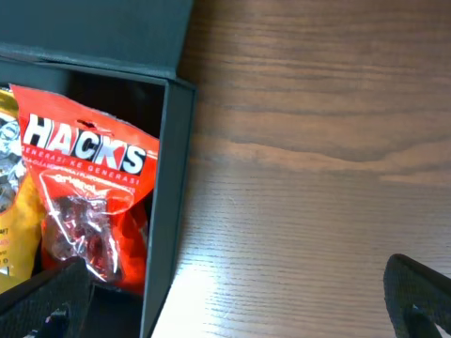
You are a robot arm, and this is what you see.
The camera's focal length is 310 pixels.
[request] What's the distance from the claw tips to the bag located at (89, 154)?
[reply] 16.0 cm
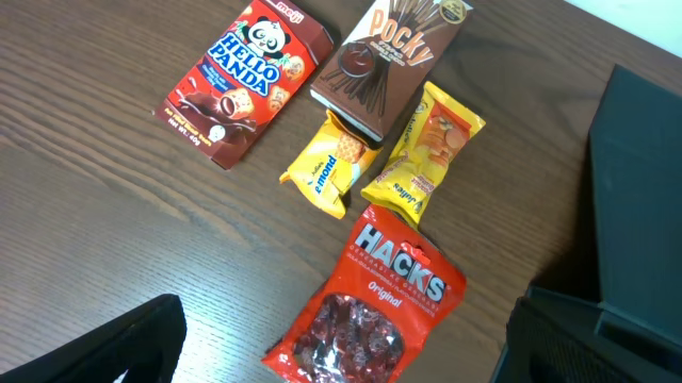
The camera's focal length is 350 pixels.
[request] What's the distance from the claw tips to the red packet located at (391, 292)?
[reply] 19.5 cm
